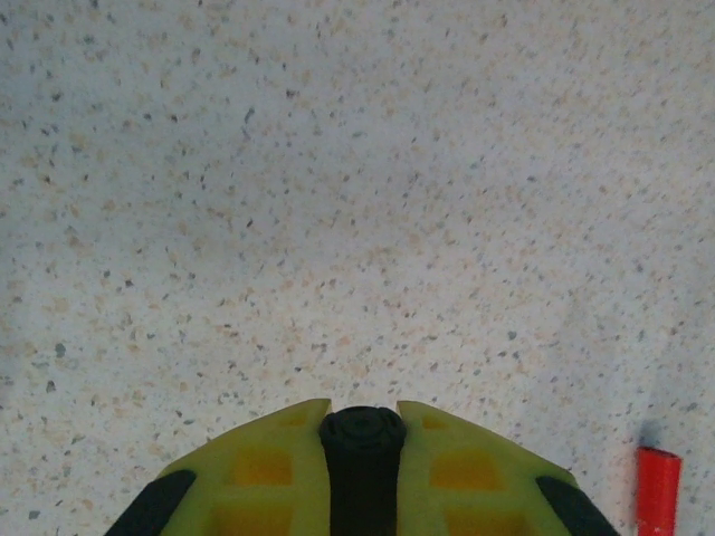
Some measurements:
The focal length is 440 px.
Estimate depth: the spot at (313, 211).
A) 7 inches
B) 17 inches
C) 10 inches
A) 7 inches
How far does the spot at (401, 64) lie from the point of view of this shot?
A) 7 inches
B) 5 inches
A) 7 inches
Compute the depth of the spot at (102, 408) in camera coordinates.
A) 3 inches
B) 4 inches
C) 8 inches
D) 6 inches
D) 6 inches
